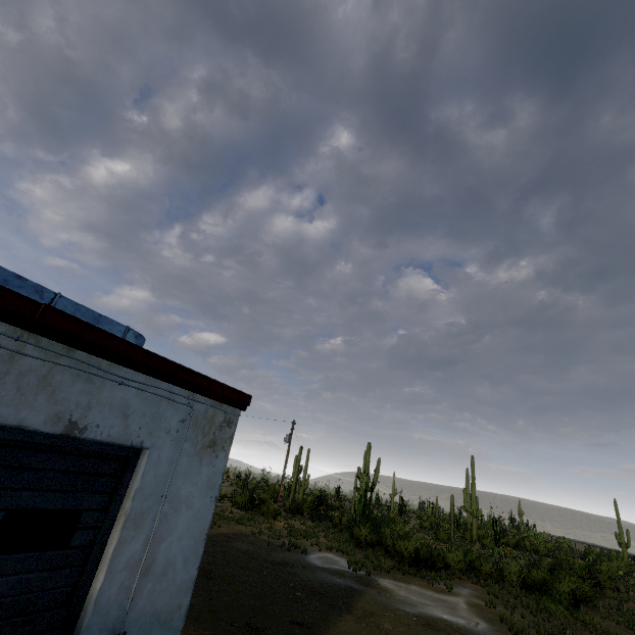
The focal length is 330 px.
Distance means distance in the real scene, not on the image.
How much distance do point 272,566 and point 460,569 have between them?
15.0 metres

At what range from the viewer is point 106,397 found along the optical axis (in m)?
3.53

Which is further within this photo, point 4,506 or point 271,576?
point 271,576

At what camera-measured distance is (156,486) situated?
3.97 m

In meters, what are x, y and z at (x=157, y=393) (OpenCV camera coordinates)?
(-1.98, 0.95, 4.05)

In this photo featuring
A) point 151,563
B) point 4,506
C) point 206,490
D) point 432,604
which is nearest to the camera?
point 4,506

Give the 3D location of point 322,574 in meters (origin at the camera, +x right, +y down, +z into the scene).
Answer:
(0.20, 11.30, 14.38)

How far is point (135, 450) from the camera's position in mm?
3880

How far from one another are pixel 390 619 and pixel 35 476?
12.2 metres

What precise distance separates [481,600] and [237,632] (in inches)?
551

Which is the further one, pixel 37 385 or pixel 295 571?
pixel 295 571

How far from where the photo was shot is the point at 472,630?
36.3 feet

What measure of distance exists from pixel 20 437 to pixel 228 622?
26.6 ft

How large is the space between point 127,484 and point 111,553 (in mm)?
655

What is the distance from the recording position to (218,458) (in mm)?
4845

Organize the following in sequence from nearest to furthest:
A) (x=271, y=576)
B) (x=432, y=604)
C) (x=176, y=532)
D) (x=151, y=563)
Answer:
(x=151, y=563) → (x=176, y=532) → (x=271, y=576) → (x=432, y=604)

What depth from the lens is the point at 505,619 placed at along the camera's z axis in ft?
41.5

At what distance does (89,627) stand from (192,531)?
128 cm

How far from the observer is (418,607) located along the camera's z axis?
41.0 ft

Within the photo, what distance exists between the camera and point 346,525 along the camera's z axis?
90.6 ft

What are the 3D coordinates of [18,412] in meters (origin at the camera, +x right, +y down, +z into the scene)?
(-2.64, 0.85, 2.89)

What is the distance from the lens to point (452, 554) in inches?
840

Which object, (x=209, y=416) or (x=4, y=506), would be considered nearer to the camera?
(x=4, y=506)
